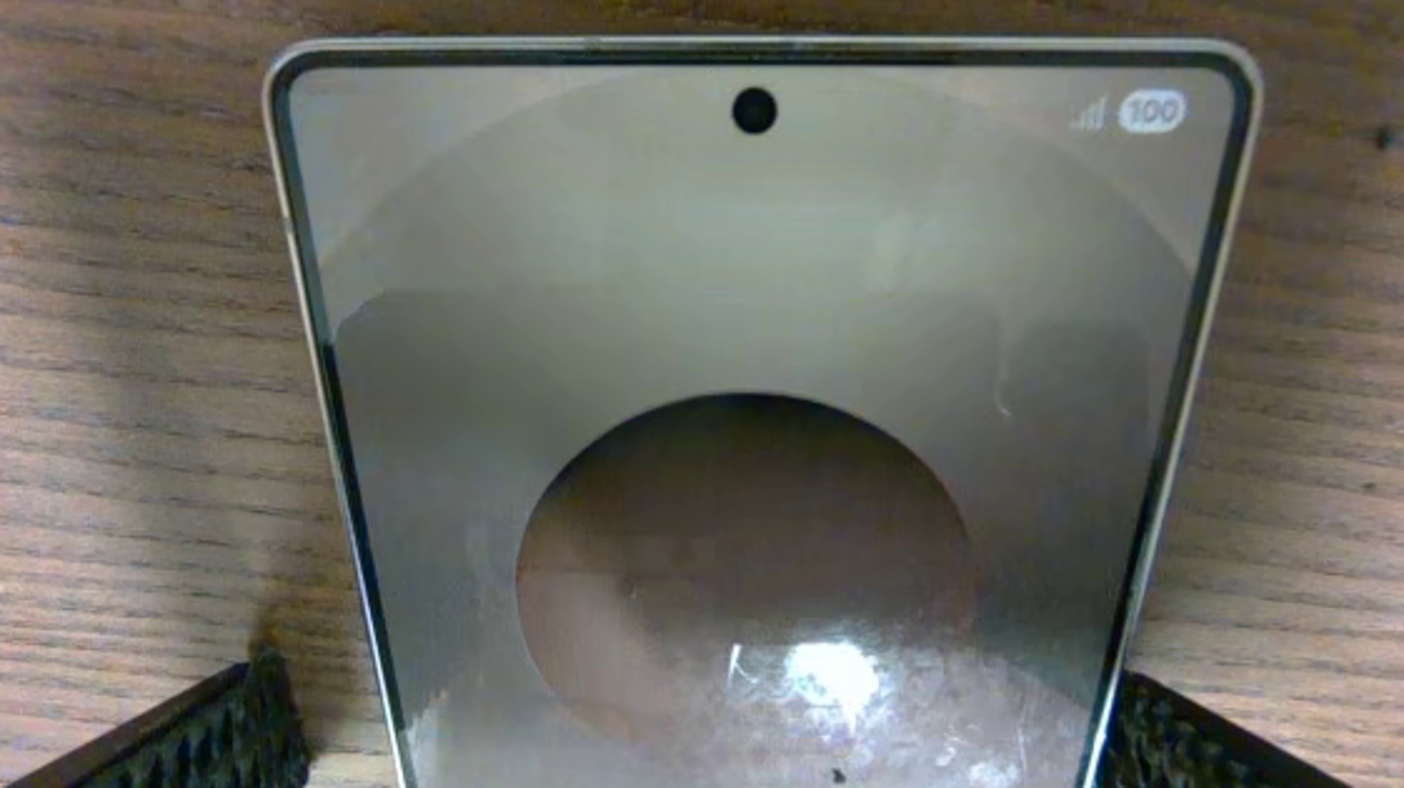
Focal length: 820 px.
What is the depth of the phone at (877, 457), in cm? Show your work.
Actual size ≈ 7.9 cm
Edges: (334, 457), (1175, 457)
Apparent size = 1175 - 334 = 841 px
Depth = focal length * actual size / apparent size = 820 * 7.9 / 841 = 7.7 cm
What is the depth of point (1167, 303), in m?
0.071
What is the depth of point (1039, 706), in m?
0.087
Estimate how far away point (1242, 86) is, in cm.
6.4
